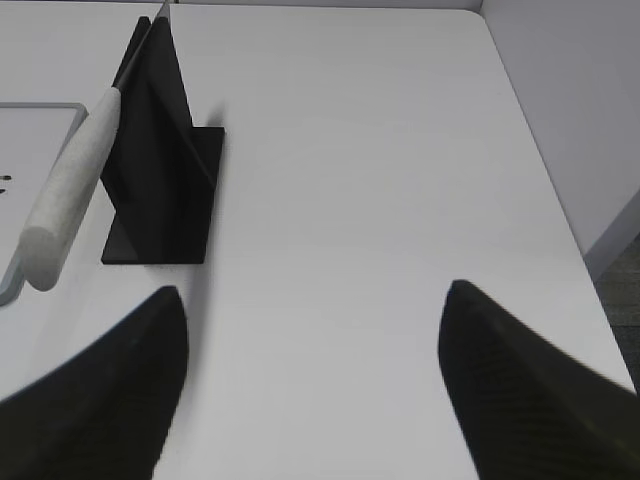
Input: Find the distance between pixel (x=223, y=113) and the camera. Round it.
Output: about 19 in
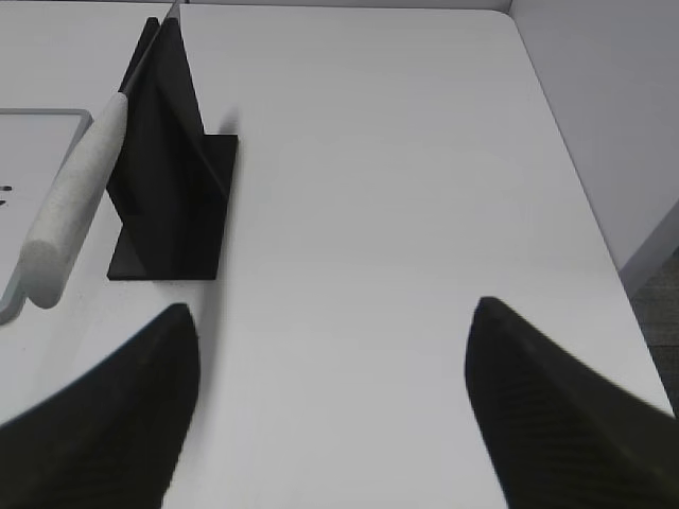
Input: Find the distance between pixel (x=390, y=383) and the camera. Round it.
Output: about 13 in
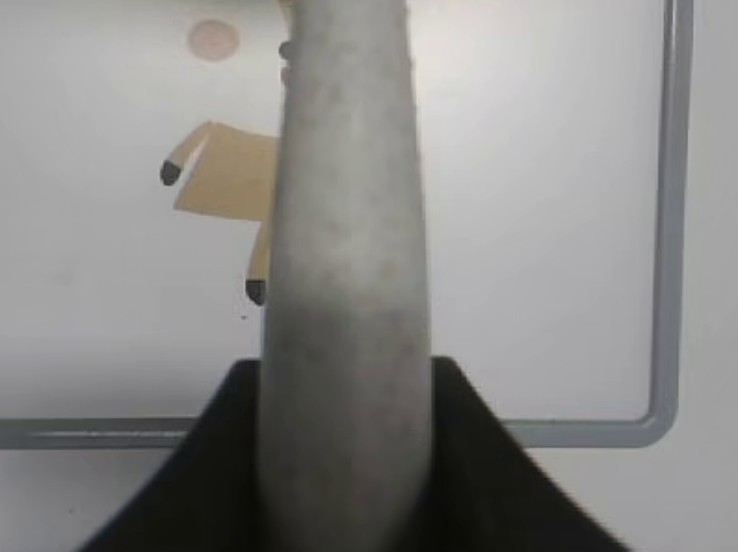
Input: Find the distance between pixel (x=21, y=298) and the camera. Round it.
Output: about 9 in
